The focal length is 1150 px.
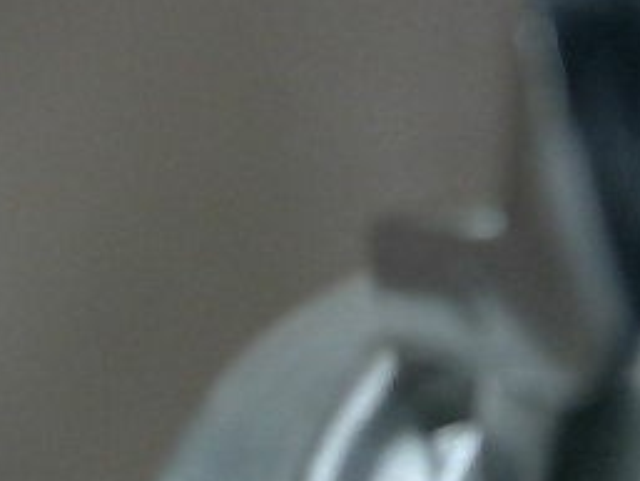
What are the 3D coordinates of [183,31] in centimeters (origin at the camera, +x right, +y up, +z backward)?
(-4.8, 7.4, -40.3)

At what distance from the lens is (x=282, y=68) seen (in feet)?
1.330

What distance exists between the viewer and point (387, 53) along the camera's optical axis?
40.5 centimetres

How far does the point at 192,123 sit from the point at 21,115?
0.196 feet

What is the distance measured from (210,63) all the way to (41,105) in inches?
2.39

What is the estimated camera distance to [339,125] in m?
0.408

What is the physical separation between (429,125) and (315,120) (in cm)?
4.1

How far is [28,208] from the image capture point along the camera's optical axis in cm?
41.2

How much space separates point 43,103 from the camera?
0.407 metres

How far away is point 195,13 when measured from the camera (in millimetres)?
403

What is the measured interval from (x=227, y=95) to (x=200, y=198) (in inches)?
1.48

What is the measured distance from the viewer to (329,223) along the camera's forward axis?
1.355ft

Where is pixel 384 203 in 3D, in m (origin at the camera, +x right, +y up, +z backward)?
(0.023, 0.013, -0.412)

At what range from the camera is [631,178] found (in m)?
0.260

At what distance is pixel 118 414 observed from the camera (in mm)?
422

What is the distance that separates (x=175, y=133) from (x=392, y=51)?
8.2cm

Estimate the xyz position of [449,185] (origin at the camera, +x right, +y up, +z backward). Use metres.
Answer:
(0.047, 0.020, -0.411)
